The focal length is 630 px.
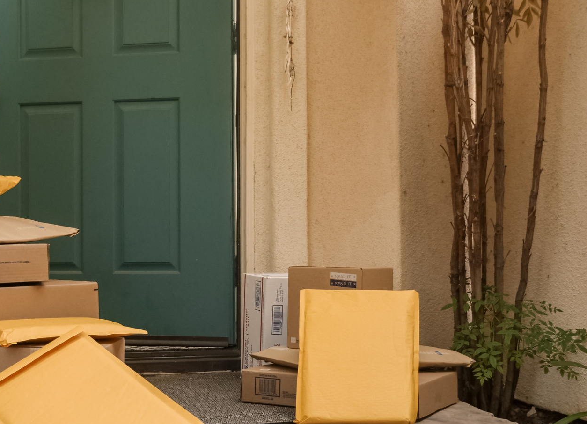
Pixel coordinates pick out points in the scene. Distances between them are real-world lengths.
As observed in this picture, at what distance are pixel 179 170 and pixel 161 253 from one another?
0.33m

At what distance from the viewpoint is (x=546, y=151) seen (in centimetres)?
195

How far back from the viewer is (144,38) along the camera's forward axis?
246 centimetres

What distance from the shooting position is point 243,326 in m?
2.12

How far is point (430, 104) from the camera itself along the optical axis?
87.5 inches

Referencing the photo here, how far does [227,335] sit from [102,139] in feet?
2.94

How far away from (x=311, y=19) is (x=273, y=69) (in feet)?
0.77

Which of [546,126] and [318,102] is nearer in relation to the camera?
[546,126]

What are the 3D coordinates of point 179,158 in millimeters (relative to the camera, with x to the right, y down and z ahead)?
(-440, -203, 2448)

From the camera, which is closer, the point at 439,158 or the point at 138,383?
the point at 138,383

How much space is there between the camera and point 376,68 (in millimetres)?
2287

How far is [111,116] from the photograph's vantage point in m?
2.45

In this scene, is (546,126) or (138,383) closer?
(138,383)

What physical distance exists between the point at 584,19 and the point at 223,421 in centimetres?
147

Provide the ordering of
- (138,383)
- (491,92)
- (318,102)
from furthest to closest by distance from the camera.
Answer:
(318,102) > (491,92) > (138,383)

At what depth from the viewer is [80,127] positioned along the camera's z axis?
2.46 metres

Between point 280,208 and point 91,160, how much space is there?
0.76 metres

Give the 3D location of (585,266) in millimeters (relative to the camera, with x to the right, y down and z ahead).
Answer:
(804, 151, 1767)

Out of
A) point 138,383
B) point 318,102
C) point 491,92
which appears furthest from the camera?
point 318,102

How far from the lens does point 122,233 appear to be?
2436 millimetres

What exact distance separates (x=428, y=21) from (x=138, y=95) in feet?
3.61

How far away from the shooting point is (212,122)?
96.2 inches

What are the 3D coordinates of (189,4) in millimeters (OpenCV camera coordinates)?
(-397, -787, 2458)
